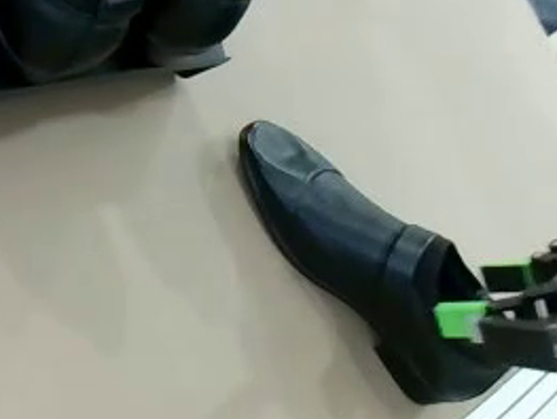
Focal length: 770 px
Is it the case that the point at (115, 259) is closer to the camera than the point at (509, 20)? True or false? True.
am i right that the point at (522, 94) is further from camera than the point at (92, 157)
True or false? True.
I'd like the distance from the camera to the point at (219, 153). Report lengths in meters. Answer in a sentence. The point at (219, 153) appears at a camera distance of 0.587 m.
